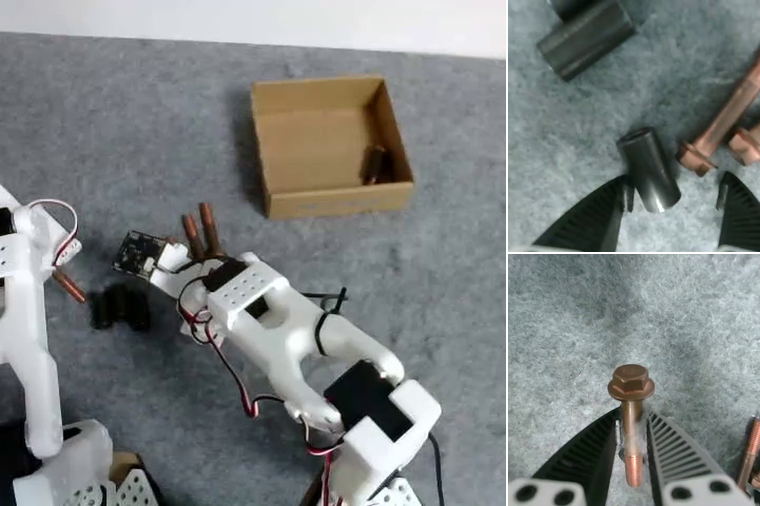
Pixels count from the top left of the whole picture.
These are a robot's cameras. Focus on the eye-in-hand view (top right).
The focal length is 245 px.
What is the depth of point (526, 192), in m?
0.11
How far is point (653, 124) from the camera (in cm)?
10.8
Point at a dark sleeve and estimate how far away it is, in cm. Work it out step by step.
Location: (649, 175)
Endpoints: (633, 131), (664, 211)
Apparent size = sqrt((664 - 633)^2 + (211 - 131)^2) = 86 px
Actual size ≈ 3.7 cm
Depth = focal length * actual size / apparent size = 245 * 3.7 / 86 = 10.5 cm
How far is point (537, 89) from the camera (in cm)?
10.0
